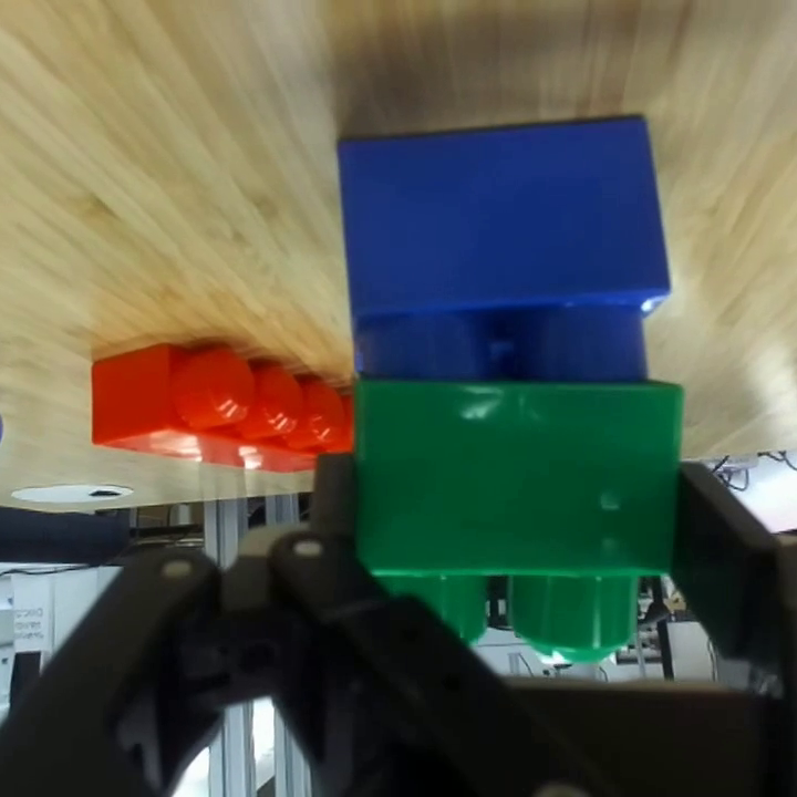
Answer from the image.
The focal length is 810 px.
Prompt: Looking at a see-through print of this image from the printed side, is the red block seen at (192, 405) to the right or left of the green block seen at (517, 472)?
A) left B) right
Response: A) left

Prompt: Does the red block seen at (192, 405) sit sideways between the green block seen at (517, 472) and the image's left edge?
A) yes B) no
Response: A) yes

